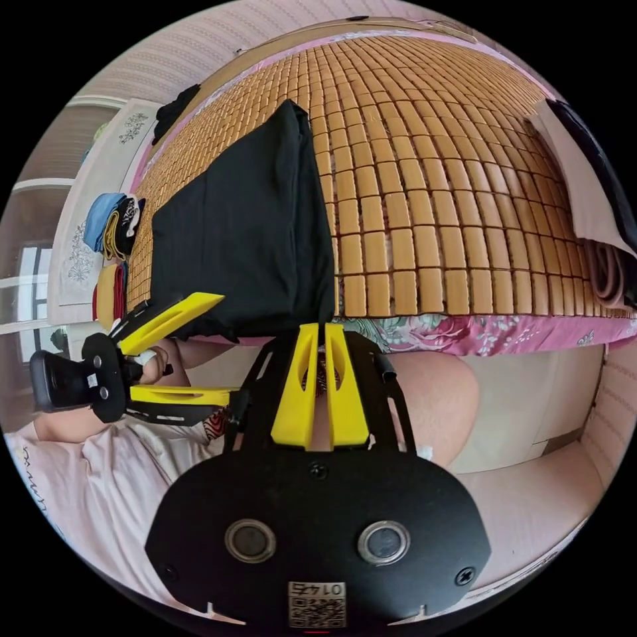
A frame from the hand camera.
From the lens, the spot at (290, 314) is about 19.6 centimeters away.
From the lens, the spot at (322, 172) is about 17.4 centimeters away.
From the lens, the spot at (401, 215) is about 14.9 centimeters away.
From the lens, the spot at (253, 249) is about 20.5 centimeters away.
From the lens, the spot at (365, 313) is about 17.3 centimeters away.
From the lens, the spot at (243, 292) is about 21.4 centimeters away.
